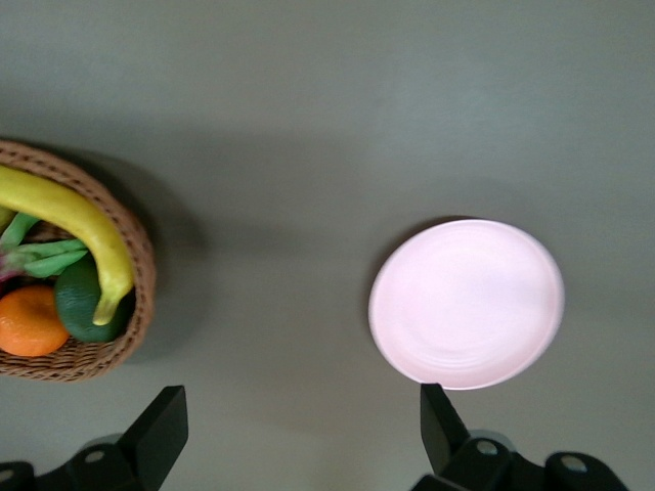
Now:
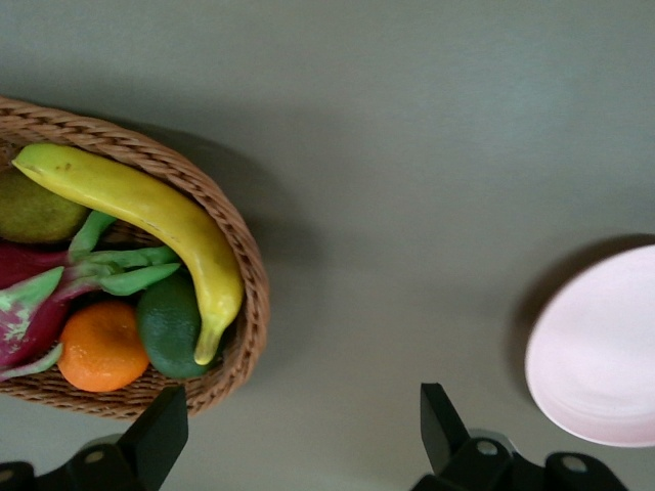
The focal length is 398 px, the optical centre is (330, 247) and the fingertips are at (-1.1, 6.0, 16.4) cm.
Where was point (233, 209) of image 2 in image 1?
[118, 205]
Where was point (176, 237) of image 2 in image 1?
[80, 230]
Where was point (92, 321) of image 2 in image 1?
[19, 299]
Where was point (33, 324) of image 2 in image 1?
out of view
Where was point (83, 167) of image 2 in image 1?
[4, 178]
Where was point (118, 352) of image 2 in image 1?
[40, 322]
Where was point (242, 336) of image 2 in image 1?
[137, 306]
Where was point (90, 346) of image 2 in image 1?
[16, 317]
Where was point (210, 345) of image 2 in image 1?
[106, 310]
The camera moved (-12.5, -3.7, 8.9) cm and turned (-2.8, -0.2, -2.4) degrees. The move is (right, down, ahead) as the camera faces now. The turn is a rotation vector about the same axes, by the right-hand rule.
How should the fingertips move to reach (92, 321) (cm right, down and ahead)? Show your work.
Match in image 1: (19, 299)
Lens distortion: small
Without the rotation = (19, 299) rotated by (2.8, 0.2, 2.4) degrees = (21, 266)
Shift in x = 21 - 92 = -71 px
Pixels from centre = 21 - 330 = -309 px
Depth = (focal length * move right - pixels from centre * move ahead) / shift = (398 * (-12.5) - (-309) * 8.9) / (-71) = (-4975 - (-2750.1)) / (-71) = -2224.9 / (-71) = 31.3 cm
Right of the camera ~ -18.9 cm
Down from the camera ~ 6.0 cm
From the fingertips = (right, down, depth) - fingertips = (-18.9, 6.0, 31.3) - (-1.1, 6.0, 16.4) = (-17.8, 0.0, 14.9) cm
Would closing now pinch that exact spot? no
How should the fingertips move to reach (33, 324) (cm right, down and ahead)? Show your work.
Match in image 1: out of view, so can't triangulate
Depth ~ 27.1 cm
Right of the camera ~ -20.5 cm
Down from the camera ~ 5.4 cm
From the fingertips = (right, down, depth) - fingertips = (-20.5, 5.4, 27.1) - (-1.1, 6.0, 16.4) = (-19.4, -0.6, 10.7) cm
Would closing now pinch that exact spot? no
